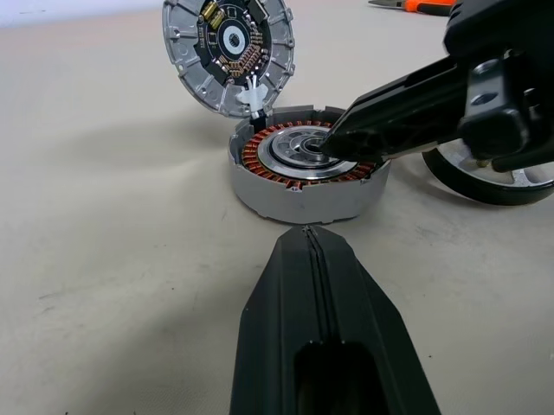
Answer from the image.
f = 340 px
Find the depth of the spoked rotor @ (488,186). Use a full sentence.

Looking through the camera, the spoked rotor @ (488,186) is about 7.1 inches away.

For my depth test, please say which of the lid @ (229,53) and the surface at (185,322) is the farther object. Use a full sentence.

Checking the lid @ (229,53) against the surface at (185,322), the farther from the camera turns out to be the lid @ (229,53).

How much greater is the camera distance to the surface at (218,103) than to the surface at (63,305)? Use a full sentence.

Compared with the surface at (63,305), the surface at (218,103) is farther from the lens by 2.3 inches.

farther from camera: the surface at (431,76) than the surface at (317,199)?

No.

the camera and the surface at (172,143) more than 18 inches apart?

No.

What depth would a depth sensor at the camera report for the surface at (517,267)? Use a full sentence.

Relative to the camera, the surface at (517,267) sits at a depth of 6.1 inches.

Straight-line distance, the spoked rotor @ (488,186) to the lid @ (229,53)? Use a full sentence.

Taking depth into account, the spoked rotor @ (488,186) and the lid @ (229,53) are 6.6 inches apart.

